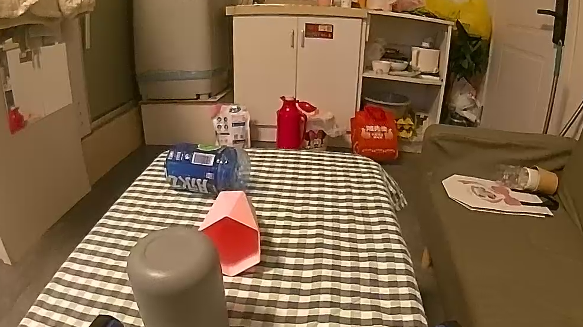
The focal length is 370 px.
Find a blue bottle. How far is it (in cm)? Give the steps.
Position in the image: (198, 168)
Edges: (165, 167), (249, 173)
Size in pixels = √((249 − 165)² + (173 − 167)²) = 84 px
Actual size ≈ 12.1 cm
Distance from the camera = focal length × actual size ÷ size in pixels = 370 × 12.1 ÷ 84 = 53.3 cm
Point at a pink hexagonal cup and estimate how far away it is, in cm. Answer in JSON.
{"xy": [231, 227], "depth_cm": 35.2}
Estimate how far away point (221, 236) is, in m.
0.356
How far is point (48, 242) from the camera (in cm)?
123.5
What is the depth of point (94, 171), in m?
1.666
